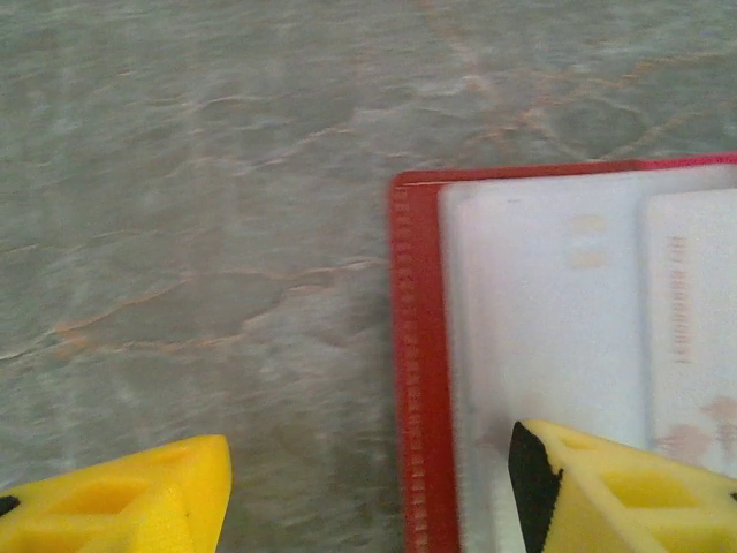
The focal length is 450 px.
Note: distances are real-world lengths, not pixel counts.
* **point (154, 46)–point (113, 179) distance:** 3.7 centimetres.
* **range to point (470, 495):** 10.4 centimetres.
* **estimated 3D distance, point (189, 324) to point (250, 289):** 1.8 centimetres.
